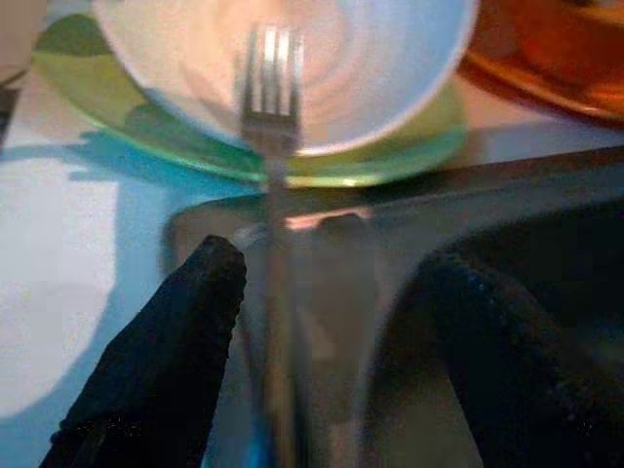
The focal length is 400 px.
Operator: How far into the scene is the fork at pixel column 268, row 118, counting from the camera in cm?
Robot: 15.8 centimetres
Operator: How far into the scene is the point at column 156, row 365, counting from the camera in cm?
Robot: 6.0 centimetres
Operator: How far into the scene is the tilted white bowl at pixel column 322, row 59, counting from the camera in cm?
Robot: 20.7 centimetres
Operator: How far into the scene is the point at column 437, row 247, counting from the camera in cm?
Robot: 16.5 centimetres
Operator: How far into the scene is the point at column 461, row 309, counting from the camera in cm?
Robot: 8.4 centimetres
